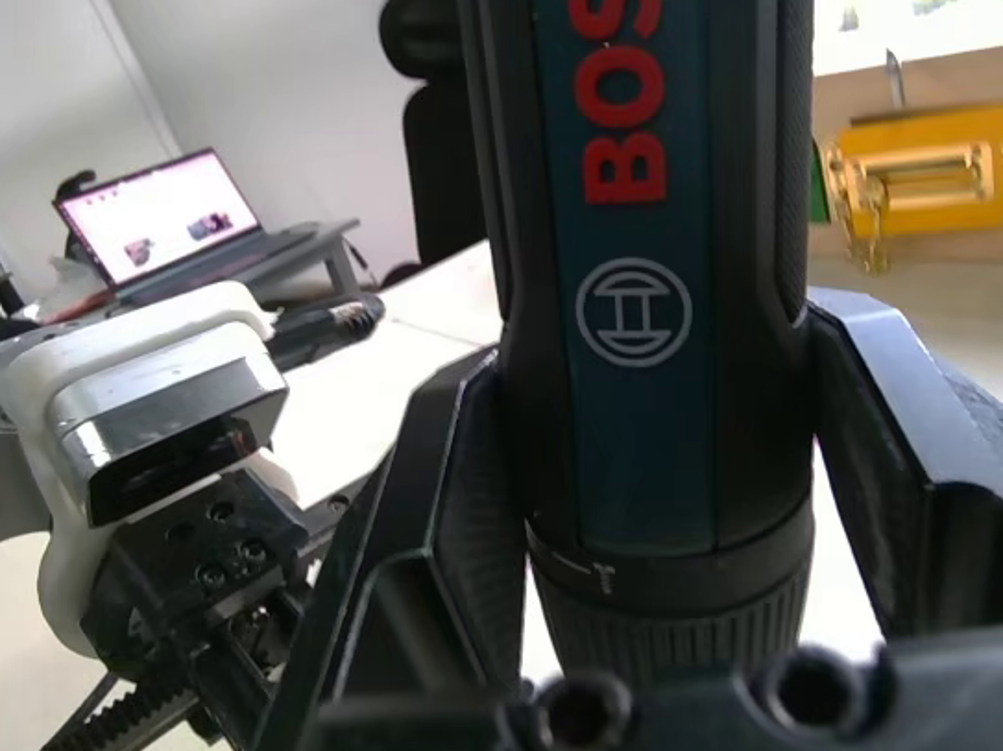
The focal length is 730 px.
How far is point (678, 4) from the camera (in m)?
0.06
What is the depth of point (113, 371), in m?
0.14
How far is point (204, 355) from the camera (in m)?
0.16
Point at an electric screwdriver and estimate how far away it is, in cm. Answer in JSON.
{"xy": [636, 10], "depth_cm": 6.2}
